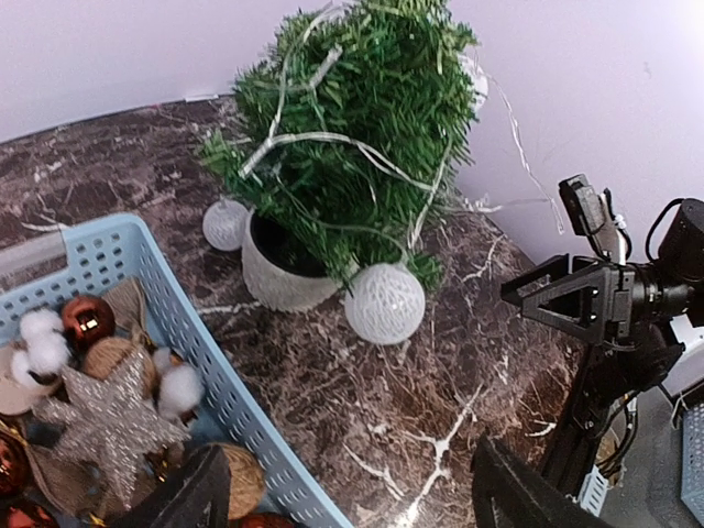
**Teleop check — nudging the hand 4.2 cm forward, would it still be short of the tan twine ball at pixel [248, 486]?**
Yes

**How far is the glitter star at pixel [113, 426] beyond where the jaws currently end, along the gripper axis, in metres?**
~0.066 m

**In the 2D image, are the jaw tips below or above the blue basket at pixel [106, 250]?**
Below

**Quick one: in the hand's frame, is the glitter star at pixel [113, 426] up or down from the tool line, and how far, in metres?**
0.076 m down

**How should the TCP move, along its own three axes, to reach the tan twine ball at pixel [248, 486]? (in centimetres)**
6.1 cm to the left, 11.9 cm down and 6.5 cm forward

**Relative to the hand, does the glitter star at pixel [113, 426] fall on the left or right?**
Left

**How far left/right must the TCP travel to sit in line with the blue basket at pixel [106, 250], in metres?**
0.189 m to the left

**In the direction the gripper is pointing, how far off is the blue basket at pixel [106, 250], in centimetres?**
~17.6 cm

